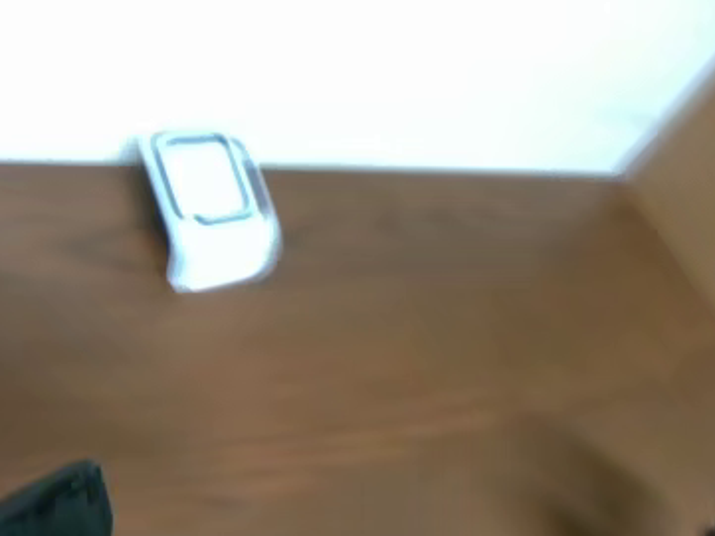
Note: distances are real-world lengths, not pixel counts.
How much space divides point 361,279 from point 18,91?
13.71 inches

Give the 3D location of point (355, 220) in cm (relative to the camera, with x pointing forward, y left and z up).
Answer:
(73.5, 0.1, 5.4)

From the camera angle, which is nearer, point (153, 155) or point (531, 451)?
point (153, 155)

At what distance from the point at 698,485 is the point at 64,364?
2.194ft

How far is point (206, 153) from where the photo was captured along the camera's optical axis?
0.580 metres

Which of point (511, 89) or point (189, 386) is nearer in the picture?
point (189, 386)

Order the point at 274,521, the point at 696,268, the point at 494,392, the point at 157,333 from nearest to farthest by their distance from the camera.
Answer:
the point at 274,521 < the point at 157,333 < the point at 494,392 < the point at 696,268

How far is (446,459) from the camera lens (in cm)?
58.7

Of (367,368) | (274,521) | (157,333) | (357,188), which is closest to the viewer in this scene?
(274,521)

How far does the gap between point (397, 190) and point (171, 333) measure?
1.171 ft

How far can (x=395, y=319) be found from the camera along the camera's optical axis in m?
0.667

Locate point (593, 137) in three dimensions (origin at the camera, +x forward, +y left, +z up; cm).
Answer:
(95.7, -36.1, 20.0)

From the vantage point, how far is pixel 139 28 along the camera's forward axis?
52.9 centimetres

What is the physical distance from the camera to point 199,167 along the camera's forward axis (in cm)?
57.2

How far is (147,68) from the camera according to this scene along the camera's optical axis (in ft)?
1.846

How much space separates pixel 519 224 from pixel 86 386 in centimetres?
59.1

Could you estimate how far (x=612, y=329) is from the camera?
32.31 inches

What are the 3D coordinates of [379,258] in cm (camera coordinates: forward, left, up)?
(71.6, -2.6, 1.1)

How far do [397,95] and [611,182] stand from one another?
0.533 m

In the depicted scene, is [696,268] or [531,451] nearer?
[531,451]

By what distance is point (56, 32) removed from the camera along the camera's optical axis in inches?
19.96

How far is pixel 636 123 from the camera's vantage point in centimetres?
97.2

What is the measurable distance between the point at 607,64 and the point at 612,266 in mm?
286
